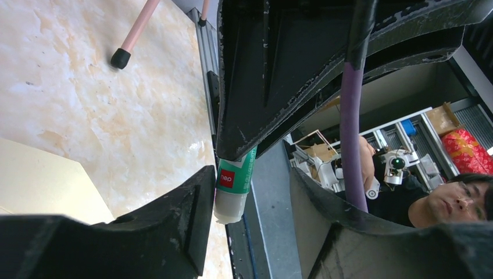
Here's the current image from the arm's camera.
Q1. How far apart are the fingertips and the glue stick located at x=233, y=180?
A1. 1.7 centimeters

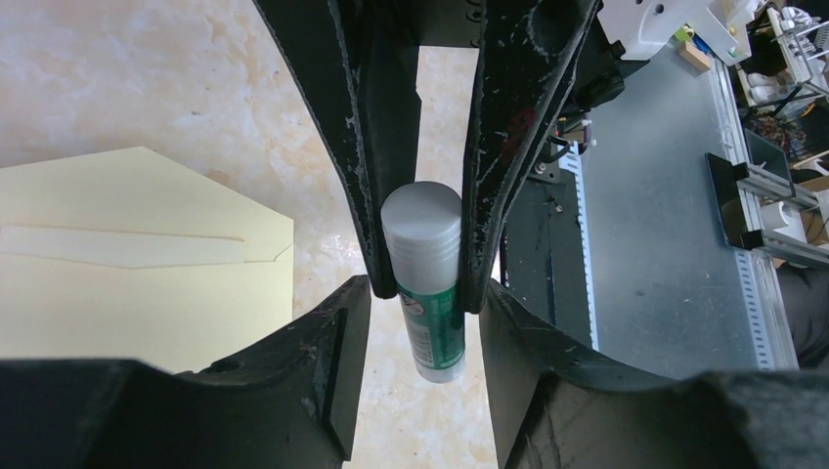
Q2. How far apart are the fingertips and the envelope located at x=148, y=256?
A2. 24.0 centimeters

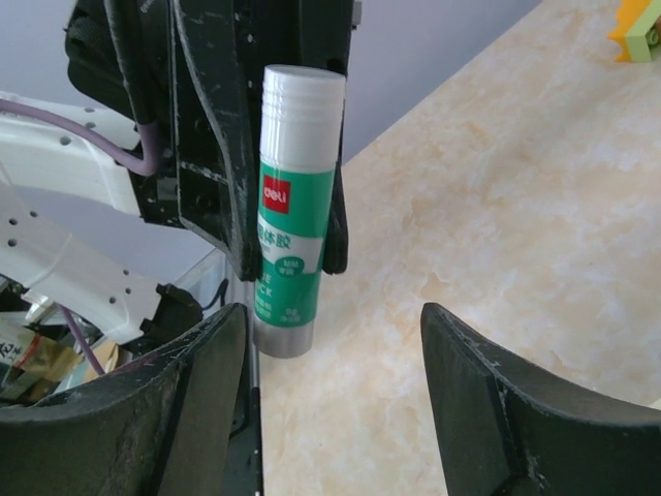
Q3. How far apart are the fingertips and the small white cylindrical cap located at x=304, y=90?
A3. 7.4 centimeters

